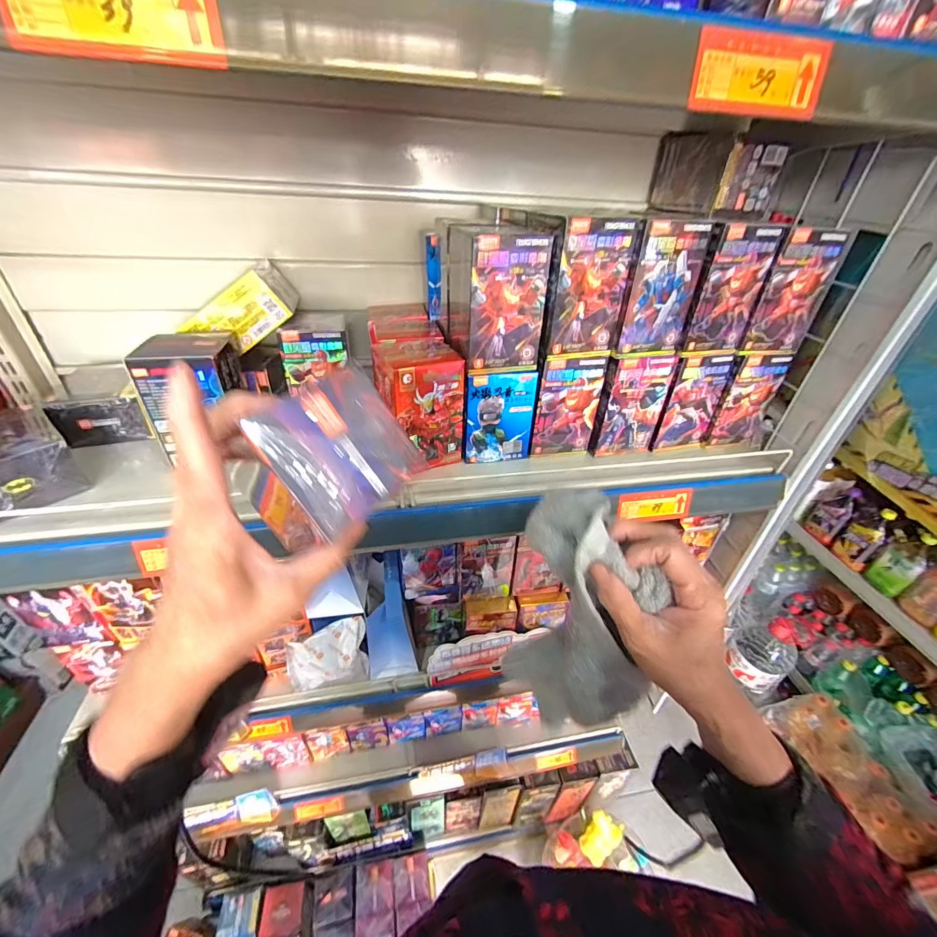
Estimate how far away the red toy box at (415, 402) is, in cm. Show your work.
Edge pixels: (429, 340), (430, 467)
Actual size ≈ 13.5 cm
Size in pixels = √((430 − 429)² + (467 − 340)²) = 127 px
Focal length ≈ 410 px
Distance from the camera = focal length × actual size / size in pixels = 410 × 13.5 / 127 = 43.6 cm
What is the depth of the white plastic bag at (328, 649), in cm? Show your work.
Edge pixels: (286, 669), (367, 654)
Actual size ≈ 11.1 cm
Size in pixels = √((367 − 286)² + (669 − 654)²) = 82 px
Distance from the camera = focal length × actual size / size in pixels = 410 × 11.1 / 82 = 55.5 cm
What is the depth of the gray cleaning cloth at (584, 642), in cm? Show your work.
Edge pixels: (598, 491), (558, 724)
Actual size ≈ 17.4 cm
Size in pixels = √((598 − 558)² + (724 − 491)²) = 236 px
Distance from the camera = focal length × actual size / size in pixels = 410 × 17.4 / 236 = 30.2 cm
